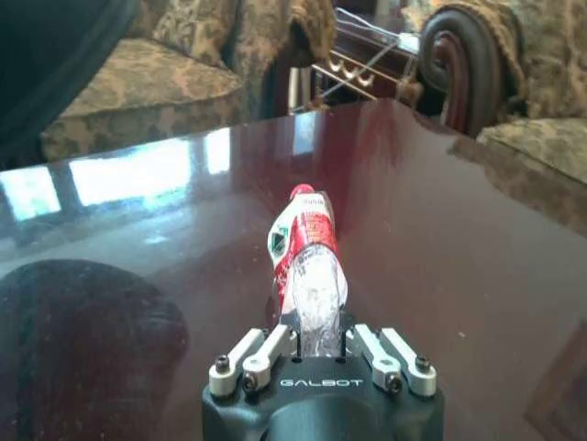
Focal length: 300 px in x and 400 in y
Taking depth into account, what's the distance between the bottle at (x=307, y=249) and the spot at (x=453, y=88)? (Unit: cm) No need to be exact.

109

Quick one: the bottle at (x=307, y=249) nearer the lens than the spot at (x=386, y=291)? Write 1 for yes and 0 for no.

1

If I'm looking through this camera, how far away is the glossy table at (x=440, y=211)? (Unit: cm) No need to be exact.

44

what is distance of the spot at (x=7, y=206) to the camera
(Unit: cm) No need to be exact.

35

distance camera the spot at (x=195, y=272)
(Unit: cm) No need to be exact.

31

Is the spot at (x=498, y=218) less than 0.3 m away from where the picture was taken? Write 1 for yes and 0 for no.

0

